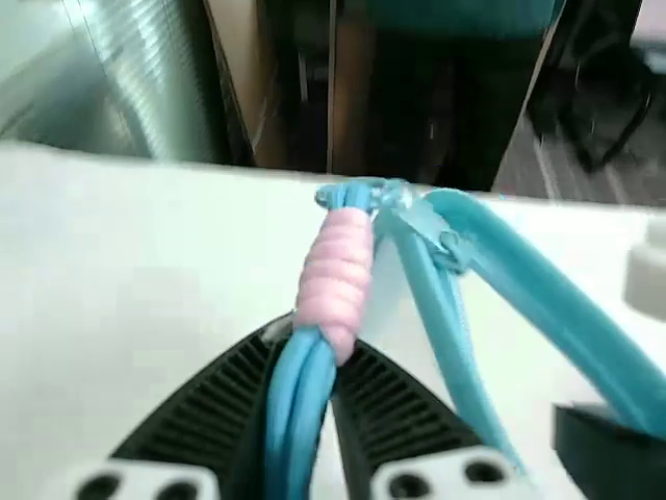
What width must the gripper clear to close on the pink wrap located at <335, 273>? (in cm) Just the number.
2

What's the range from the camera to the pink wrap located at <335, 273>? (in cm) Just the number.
12

